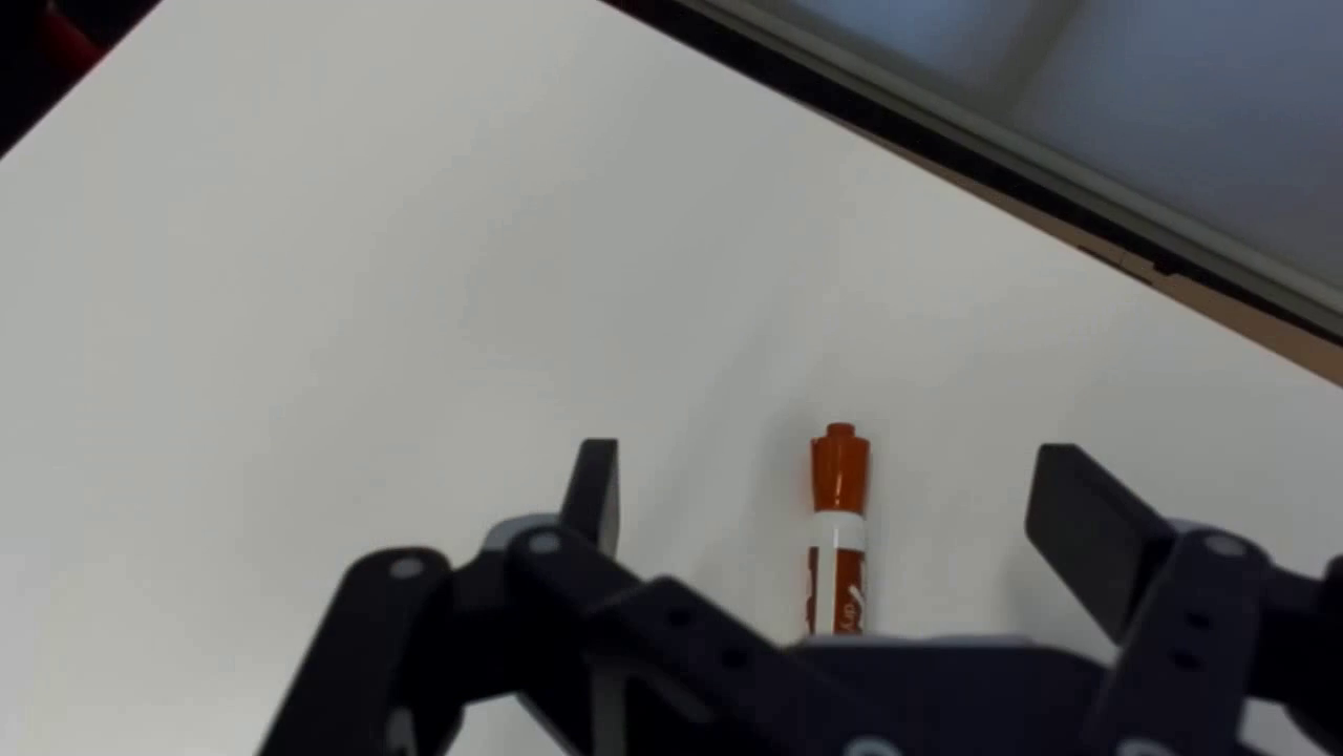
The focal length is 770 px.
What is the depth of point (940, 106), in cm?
109.0
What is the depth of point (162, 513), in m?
0.242
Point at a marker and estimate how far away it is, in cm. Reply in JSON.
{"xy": [836, 589], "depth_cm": 23.8}
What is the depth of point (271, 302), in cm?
26.3
